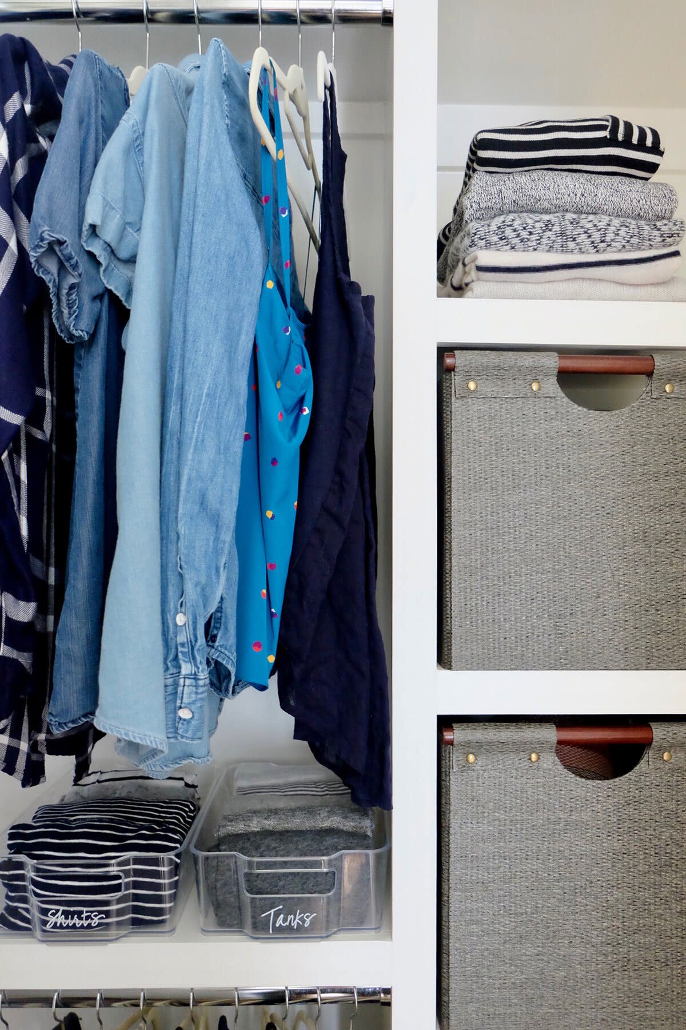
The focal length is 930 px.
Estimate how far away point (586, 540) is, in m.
0.98
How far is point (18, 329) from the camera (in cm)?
83.7
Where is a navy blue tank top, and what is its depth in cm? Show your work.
Position in the image: (339, 523)
Endpoints: (334, 90), (354, 800)
Size in the image = √((354 − 334)² + (800 − 90)²) = 710 px
Actual size ≈ 70.3 cm
Depth = focal length × actual size ÷ size in the image = 930 × 70.3 ÷ 710 = 92.1 cm
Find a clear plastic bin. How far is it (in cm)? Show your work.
Position in the image: (286, 881)
Endpoints: (195, 864), (384, 897)
Size in the image = √((384 − 195)² + (897 − 864)²) = 192 px
Actual size ≈ 20.7 cm
Depth = focal length × actual size ÷ size in the image = 930 × 20.7 ÷ 192 = 100.3 cm
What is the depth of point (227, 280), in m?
0.85
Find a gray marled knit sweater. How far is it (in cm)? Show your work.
Position in the image: (556, 201)
Endpoints: (455, 213), (675, 193)
Size in the image = √((675 − 455)² + (213 − 193)²) = 221 px
Actual size ≈ 23.9 cm
Depth = focal length × actual size ÷ size in the image = 930 × 23.9 ÷ 221 = 100.6 cm
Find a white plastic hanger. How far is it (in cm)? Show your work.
Position in the image: (263, 126)
Endpoints: (259, 0), (318, 251)
Size in the image = √((318 − 259)² + (251 − 0)²) = 258 px
Actual size ≈ 24.0 cm
Depth = focal length × actual size ÷ size in the image = 930 × 24.0 ÷ 258 = 86.5 cm
